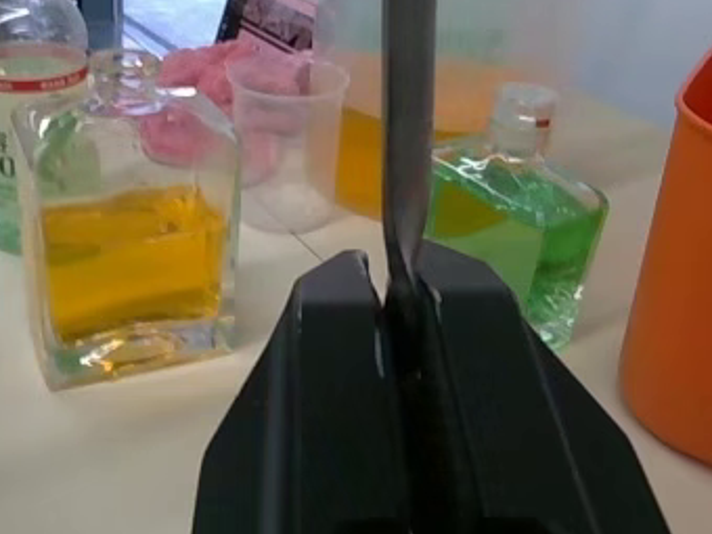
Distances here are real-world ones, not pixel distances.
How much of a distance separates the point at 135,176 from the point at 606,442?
298 mm

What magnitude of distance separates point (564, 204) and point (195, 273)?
17.4cm

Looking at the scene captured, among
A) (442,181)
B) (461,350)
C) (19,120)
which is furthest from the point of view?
(442,181)

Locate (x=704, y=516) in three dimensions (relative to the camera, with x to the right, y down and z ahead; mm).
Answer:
(140, 100, 347)

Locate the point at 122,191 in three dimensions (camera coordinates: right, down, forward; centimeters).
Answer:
(-9.9, -3.2, 33.9)

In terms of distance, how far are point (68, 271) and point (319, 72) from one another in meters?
0.23

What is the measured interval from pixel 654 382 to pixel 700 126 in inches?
4.60

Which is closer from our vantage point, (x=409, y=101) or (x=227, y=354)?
(x=409, y=101)

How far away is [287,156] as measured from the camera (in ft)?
1.60

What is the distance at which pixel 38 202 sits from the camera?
0.33 metres

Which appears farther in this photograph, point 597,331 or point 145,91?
point 597,331

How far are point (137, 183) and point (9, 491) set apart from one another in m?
0.13

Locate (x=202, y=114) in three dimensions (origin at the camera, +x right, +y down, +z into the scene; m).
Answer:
(-0.068, -0.067, 0.353)

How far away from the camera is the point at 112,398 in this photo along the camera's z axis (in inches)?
14.24

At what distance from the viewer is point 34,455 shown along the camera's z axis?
32.6 cm

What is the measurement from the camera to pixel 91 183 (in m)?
0.33

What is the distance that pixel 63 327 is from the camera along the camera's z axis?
0.35 m

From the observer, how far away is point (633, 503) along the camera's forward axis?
6.6 cm

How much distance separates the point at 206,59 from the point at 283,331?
61.6 centimetres

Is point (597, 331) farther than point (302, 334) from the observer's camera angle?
Yes

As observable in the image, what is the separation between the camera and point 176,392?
0.37m

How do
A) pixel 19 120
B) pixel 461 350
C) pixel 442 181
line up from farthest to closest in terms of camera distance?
pixel 442 181 → pixel 19 120 → pixel 461 350

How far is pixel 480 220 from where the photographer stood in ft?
1.30
